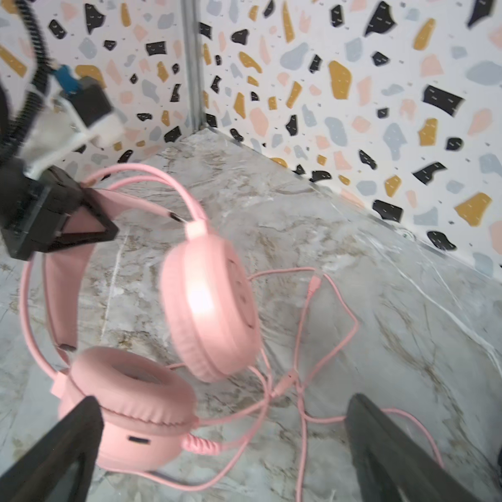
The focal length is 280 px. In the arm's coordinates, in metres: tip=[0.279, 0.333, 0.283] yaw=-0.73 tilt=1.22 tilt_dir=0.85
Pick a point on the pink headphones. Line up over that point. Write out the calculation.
Pink headphones: at (207, 299)
Where the gripper would land: (226, 489)
Offset right in the picture ≈ -0.010 m
Offset up in the picture ≈ 0.073 m
Picture right, in the arm's axes = (cos(yaw), sin(yaw)) = (cos(-0.73), sin(-0.73)) = (0.745, -0.667)
Picture up, in the arm's axes = (-sin(yaw), cos(yaw)) = (0.667, 0.745)
Move = offset right × picture right + offset up × picture up = -0.010 × (0.745, -0.667) + 0.073 × (0.667, 0.745) = (0.041, 0.061) m
Goal = tip + move = (0.279, 0.333) + (0.041, 0.061) = (0.320, 0.394) m
Length of the move = √(0.041² + 0.061²) = 0.073 m
Lined up before the move (within 0.02 m)? 0.073 ≥ 0.02, so no
